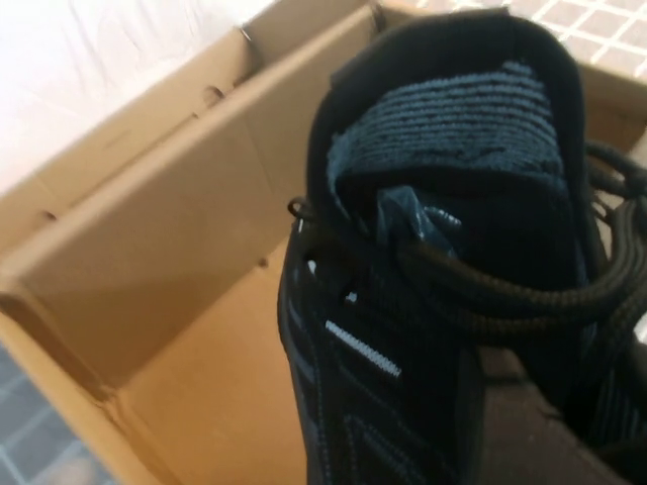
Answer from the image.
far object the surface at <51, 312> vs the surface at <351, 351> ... The surface at <51, 312>.
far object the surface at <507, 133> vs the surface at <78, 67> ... The surface at <78, 67>.
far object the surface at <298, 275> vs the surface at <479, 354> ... The surface at <298, 275>.
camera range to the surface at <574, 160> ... 117 millimetres.
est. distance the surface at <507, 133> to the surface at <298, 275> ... 52 millimetres.
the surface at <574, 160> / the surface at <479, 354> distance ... 43 millimetres.
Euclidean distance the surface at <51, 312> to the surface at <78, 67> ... 244 millimetres.
